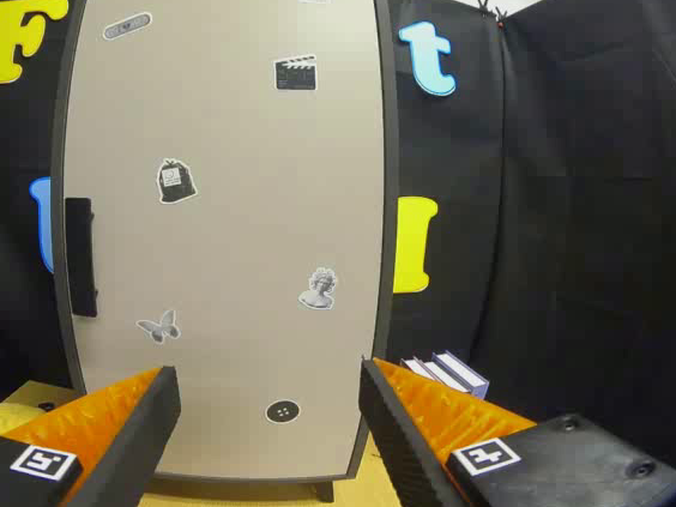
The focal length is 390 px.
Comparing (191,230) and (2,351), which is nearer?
(191,230)

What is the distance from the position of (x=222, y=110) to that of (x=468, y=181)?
2.904 feet

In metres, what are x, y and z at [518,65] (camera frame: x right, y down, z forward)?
(0.560, -0.576, 0.909)

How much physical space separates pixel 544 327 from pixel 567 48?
774mm

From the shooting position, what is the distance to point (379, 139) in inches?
13.97

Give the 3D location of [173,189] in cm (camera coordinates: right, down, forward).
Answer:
(-15.2, -6.5, 32.9)

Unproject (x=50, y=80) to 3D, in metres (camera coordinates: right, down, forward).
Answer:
(-0.608, -0.407, 0.574)

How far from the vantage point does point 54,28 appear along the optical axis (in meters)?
0.542

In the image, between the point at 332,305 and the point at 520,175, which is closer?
the point at 332,305

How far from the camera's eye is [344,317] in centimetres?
39.8

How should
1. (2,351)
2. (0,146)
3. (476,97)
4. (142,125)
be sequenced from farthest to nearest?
(476,97) → (2,351) → (0,146) → (142,125)

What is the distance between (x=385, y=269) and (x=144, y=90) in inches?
12.26

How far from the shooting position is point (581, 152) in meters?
0.745

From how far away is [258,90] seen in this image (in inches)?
12.68

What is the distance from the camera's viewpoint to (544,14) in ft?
2.440

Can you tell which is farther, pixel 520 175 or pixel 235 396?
pixel 520 175

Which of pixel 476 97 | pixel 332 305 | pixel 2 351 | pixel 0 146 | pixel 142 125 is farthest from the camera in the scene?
pixel 476 97

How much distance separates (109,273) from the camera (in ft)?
1.100

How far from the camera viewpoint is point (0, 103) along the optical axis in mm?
546

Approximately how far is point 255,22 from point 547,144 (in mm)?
838

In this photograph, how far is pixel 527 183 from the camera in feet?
3.096

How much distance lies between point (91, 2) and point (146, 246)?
30.6 cm

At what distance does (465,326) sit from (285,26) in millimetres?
1104
